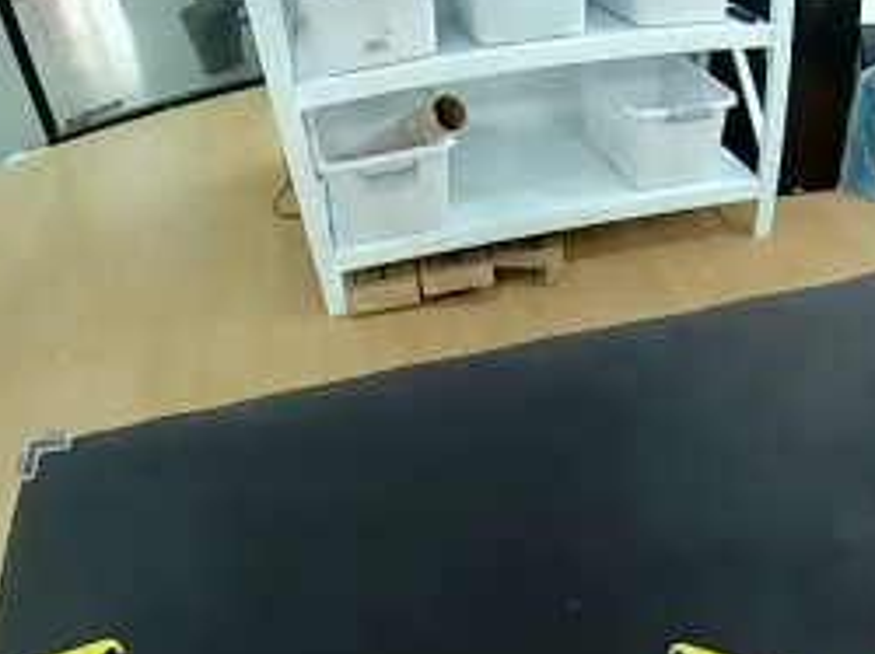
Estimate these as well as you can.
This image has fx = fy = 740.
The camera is 31.8 cm above the table.
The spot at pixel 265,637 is 0.0 cm above the table.
